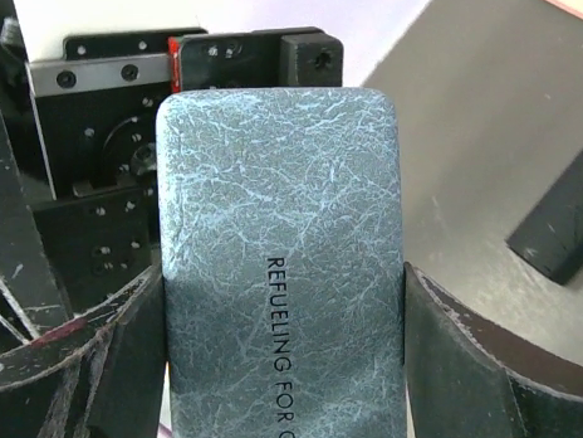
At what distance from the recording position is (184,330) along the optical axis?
0.132 metres

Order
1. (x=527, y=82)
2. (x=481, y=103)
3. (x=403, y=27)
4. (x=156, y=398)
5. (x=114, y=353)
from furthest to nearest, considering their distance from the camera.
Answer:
1. (x=403, y=27)
2. (x=481, y=103)
3. (x=527, y=82)
4. (x=156, y=398)
5. (x=114, y=353)

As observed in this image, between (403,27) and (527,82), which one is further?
(403,27)

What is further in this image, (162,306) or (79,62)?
(79,62)

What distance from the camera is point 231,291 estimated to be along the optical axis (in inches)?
5.22

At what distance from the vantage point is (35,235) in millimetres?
140

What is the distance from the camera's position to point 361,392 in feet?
0.444

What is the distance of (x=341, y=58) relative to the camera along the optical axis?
18.4 centimetres

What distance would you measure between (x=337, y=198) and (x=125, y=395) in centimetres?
7.2

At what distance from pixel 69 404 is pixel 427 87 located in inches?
23.34

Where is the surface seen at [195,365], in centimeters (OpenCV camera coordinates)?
(-2.5, 3.9, 13.2)

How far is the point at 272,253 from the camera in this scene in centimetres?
13.3

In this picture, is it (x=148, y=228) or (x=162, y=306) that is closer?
(x=162, y=306)

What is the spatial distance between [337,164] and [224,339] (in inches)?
2.21

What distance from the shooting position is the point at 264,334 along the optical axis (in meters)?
0.134

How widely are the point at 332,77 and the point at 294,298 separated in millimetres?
92

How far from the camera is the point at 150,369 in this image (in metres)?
0.112

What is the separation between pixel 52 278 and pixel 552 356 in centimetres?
12.7

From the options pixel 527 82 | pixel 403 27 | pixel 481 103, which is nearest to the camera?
pixel 527 82

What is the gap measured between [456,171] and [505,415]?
0.488 meters

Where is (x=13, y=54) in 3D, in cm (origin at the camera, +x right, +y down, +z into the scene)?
(-11.0, -6.5, 19.5)

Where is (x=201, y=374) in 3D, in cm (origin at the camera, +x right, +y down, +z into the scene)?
(-2.4, 4.1, 13.2)

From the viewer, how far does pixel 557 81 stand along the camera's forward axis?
1.561 ft
